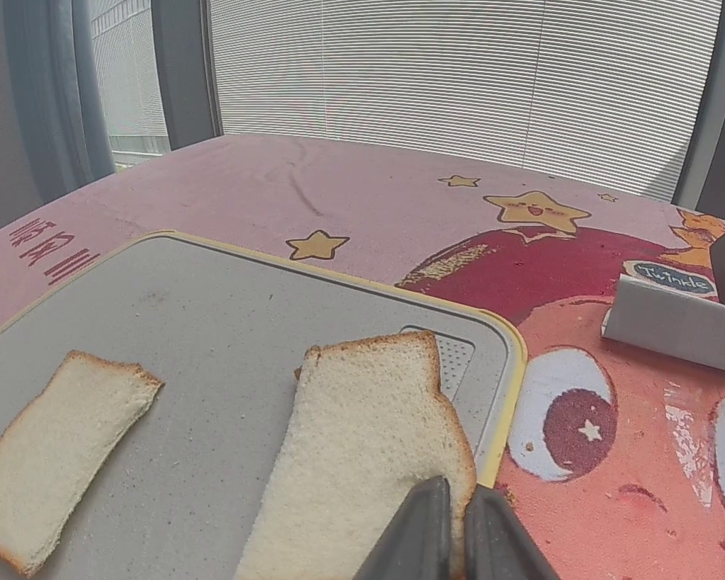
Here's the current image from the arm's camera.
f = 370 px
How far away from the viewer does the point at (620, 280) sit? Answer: Approx. 0.130 m.
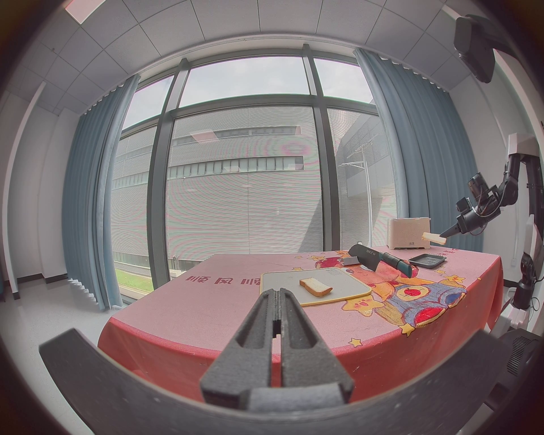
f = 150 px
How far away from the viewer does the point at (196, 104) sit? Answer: Approx. 0.211 m.
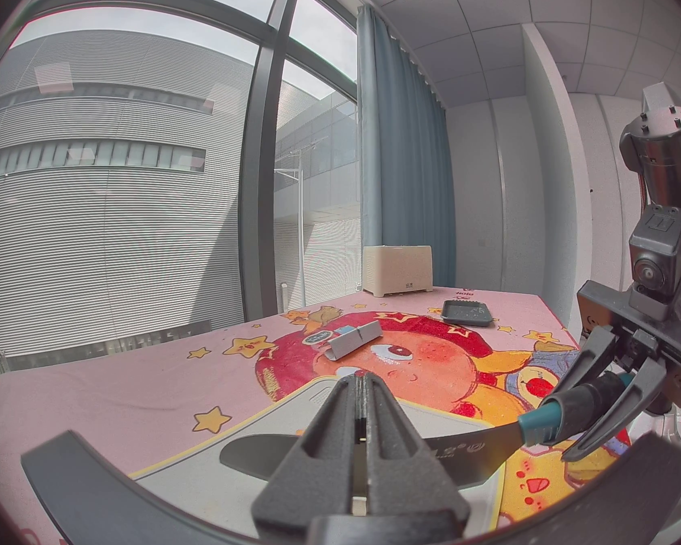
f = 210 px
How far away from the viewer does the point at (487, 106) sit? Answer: Approx. 1.989 m.
